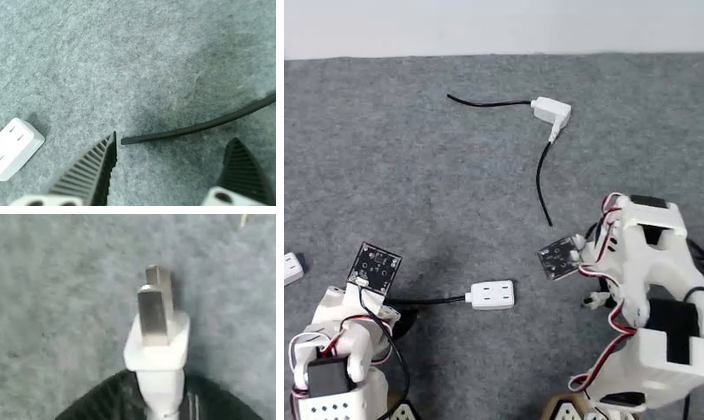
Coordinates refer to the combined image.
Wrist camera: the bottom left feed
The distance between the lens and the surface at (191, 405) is 4.4 inches.
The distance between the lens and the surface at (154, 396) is 4.4 inches.
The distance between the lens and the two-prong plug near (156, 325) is 4.1 inches.
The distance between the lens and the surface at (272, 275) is 4.2 inches.
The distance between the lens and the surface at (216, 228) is 4.2 inches.
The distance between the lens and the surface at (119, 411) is 4.3 inches.
